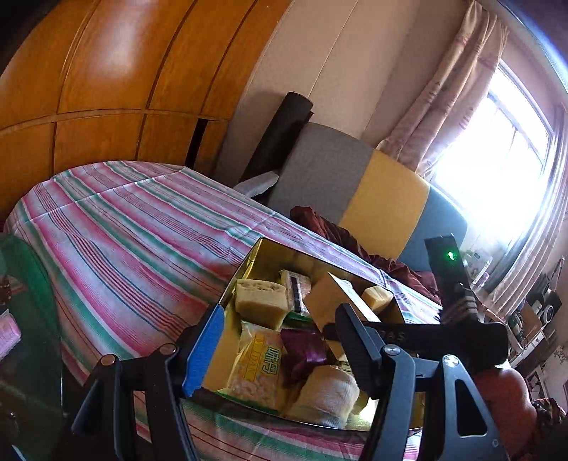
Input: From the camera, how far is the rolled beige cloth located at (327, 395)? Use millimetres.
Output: ~160 mm
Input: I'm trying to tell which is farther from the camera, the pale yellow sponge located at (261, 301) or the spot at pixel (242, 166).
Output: The spot at pixel (242, 166)
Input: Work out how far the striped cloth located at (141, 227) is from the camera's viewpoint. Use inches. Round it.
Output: ~13 in
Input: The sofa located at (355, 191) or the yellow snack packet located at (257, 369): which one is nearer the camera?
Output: The yellow snack packet
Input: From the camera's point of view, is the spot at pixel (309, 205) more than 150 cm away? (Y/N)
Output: N
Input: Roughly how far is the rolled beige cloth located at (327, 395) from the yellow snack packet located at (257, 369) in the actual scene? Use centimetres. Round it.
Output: ~7 cm
